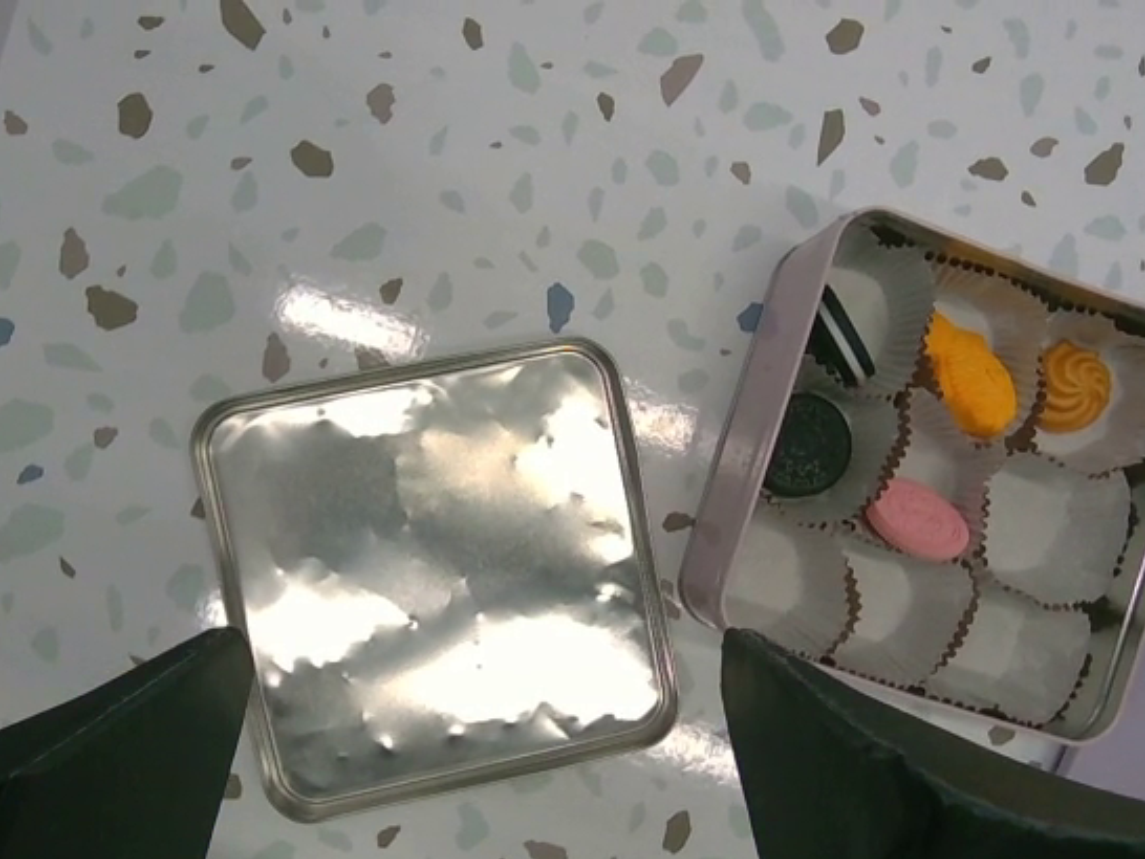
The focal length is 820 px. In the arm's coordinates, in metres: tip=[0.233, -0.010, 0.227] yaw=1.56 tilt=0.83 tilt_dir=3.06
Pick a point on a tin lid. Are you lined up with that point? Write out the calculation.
Tin lid: at (433, 529)
Going straight down, the gripper lands at: (466, 556)
Gap right in the image ≈ -0.014 m
Gap up in the image ≈ 0.012 m
Image right, in the arm's axes = (cos(yaw), sin(yaw)) = (cos(1.56), sin(1.56)) = (0.011, 1.000)
Image up, in the arm's axes = (-sin(yaw), cos(yaw)) = (-1.000, 0.011)
Move = gap right × image right + gap up × image up = -0.014 × (0.011, 1.000) + 0.012 × (-1.000, 0.011) = (-0.012, -0.014) m
Goal = tip + move = (0.233, -0.010) + (-0.012, -0.014) = (0.221, -0.024) m
Length of the move = √((-0.012)² + (-0.014)²) = 0.018 m
Lined up (within 0.02 m)? 0.018 < 0.02, so yes
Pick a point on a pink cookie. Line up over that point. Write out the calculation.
Pink cookie: at (917, 522)
Going straight down, the gripper lands at: (466, 556)
Gap right in the image ≈ 0.191 m
Gap up in the image ≈ 0.016 m
Image right, in the arm's axes = (cos(yaw), sin(yaw)) = (cos(1.56), sin(1.56)) = (0.011, 1.000)
Image up, in the arm's axes = (-sin(yaw), cos(yaw)) = (-1.000, 0.011)
Move = gap right × image right + gap up × image up = 0.191 × (0.011, 1.000) + 0.016 × (-1.000, 0.011) = (-0.014, 0.191) m
Goal = tip + move = (0.233, -0.010) + (-0.014, 0.191) = (0.219, 0.181) m
Length of the move = √((-0.014)² + 0.191²) = 0.192 m
Lined up to begin with (within 0.02 m)? 0.192 ≥ 0.02, so no
